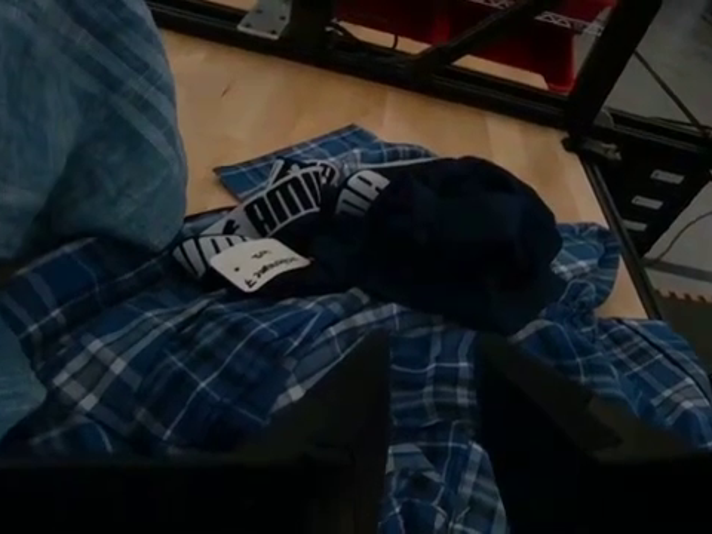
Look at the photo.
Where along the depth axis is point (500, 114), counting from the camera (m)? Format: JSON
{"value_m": 0.607}

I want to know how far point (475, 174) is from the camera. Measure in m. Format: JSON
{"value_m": 0.249}

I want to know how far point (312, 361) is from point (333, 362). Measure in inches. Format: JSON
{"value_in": 0.4}

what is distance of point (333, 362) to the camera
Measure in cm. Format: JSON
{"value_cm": 21.6}

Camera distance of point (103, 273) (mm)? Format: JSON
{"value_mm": 262}

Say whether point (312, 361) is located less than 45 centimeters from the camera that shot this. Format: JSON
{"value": true}

